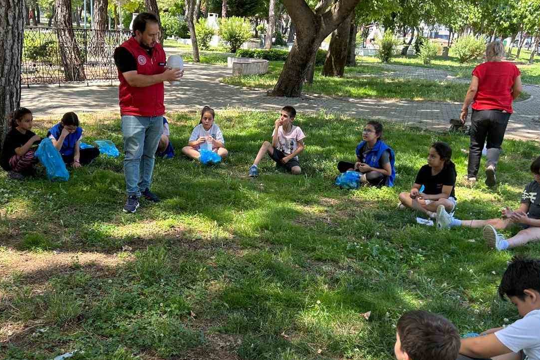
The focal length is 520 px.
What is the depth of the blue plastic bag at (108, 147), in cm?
760.5
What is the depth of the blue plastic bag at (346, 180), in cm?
682.4
